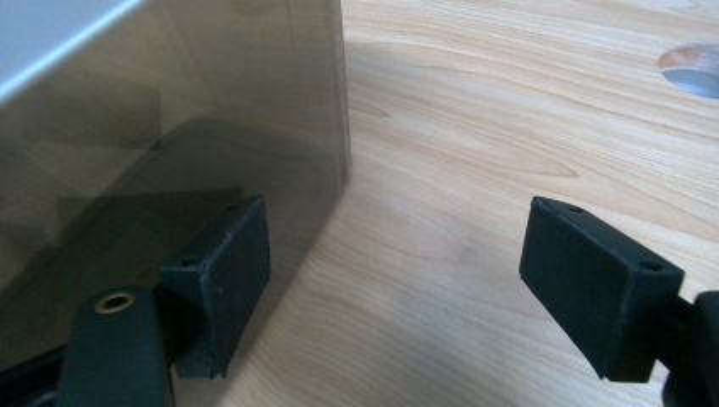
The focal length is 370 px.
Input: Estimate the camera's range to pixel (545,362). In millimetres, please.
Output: 125
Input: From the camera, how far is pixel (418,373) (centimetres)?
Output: 12.8
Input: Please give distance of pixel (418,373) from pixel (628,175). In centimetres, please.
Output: 12.9
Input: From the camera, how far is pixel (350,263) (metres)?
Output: 0.157
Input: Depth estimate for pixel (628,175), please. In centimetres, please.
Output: 16.4
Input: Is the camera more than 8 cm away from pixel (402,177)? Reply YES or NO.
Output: YES.
